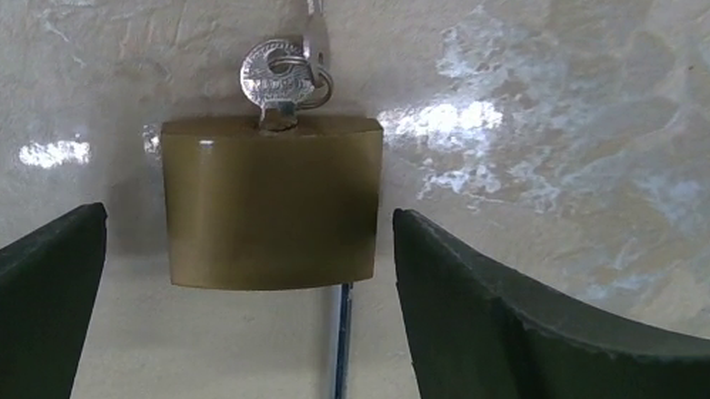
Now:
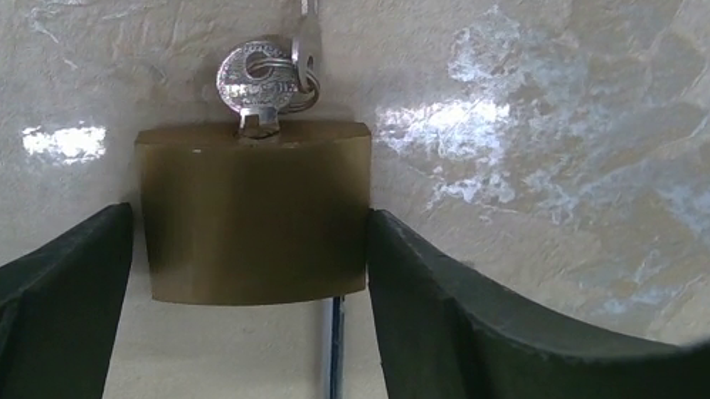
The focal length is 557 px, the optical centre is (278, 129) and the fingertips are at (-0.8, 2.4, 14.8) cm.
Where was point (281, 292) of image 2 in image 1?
[295, 279]
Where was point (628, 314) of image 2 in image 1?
[609, 299]
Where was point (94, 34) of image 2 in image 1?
[103, 34]
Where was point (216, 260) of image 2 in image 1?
[235, 246]
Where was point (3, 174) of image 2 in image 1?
[14, 168]
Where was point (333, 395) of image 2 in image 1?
[339, 382]
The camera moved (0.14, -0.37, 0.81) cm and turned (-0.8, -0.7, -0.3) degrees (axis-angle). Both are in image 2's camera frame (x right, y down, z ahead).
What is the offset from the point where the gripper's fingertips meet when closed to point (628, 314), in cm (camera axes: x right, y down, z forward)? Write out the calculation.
In image 1: (609, 299)
Lens distortion: small
Corrected for the turn = (609, 299) rotated by (0.8, 0.7, 0.3) degrees = (616, 293)
Disparity in y = 293 − 314 = -21 px
Pixels from centre = 293 − 129 = 164 px
Depth = (focal length × move down − pixels from centre × move ahead) / disparity = (557 × (-0.37) − 164 × 0.81) / (-21) = (-206.09 − 132.84) / (-21) = -338.93 / (-21) = 16.1 cm
Right of the camera ≈ 10.3 cm
Down from the camera ≈ 5.4 cm
From the fingertips = (right, down, depth) − fingertips = (10.3, 5.4, 16.1) − (-0.8, 2.4, 14.8) = (11.1, 3.0, 1.3) cm
Between the fingers? no
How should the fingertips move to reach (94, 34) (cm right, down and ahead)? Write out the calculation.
In image 1: (103, 34)
Lens distortion: small
Corrected for the turn = (103, 34) rotated by (0.8, 0.7, 0.3) degrees = (111, 25)
Disparity in x = 111 − 94 = 17 px
Pixels from centre = 111 − 278 = -167 px
Depth = (focal length × move right − pixels from centre × move ahead) / disparity = (557 × 0.14 − (-167) × 0.81) / 17 = (77.98 − (-135.27)) / 17 = 213.25 / 17 = 12.5 cm
Right of the camera = (x − centre x) × depth / focal length = (94 − 278) × 12.5 / 557 = -4.1 cm
Down from the camera = (y − centre y) × depth / focal length = (34 − 129) × 12.5 / 557 = -2.1 cm
From the fingertips = (right, down, depth) − fingertips = (-4.1, -2.1, 12.5) − (-0.8, 2.4, 14.8) = (-3.3, -4.5, -2.3) cm
Between the fingers? no
